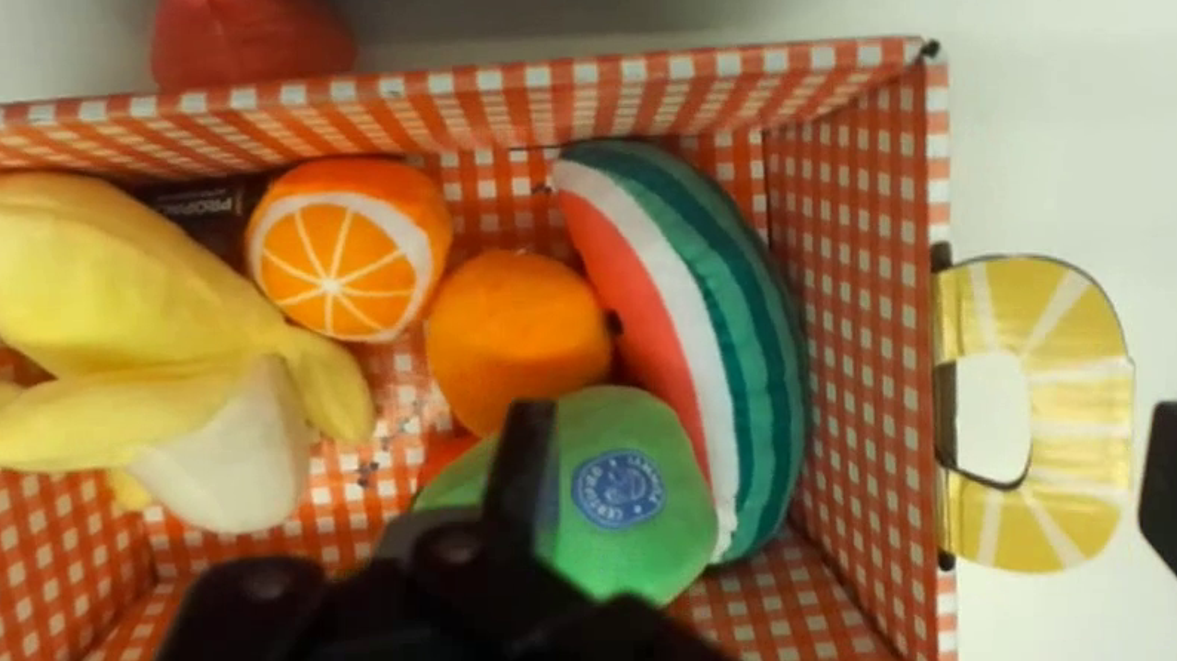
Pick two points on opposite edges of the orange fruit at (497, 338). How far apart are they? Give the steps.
Physical span ≈ 5.1 cm
Endpoints: (430, 370), (595, 292)
Apparent span = √((595 − 430)² + (370 − 292)²) = 183 px
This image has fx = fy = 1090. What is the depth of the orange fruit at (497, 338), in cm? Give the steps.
Depth = focal length × physical span / apparent span = 1090 × 5.1 / 183 = 30.4 cm
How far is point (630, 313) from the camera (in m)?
0.292
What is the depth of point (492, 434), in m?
0.277
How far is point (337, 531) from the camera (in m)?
0.350
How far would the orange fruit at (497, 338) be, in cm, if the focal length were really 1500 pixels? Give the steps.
Depth = focal length × physical span / apparent span = 1500 × 5.1 / 183 = 41.8 cm
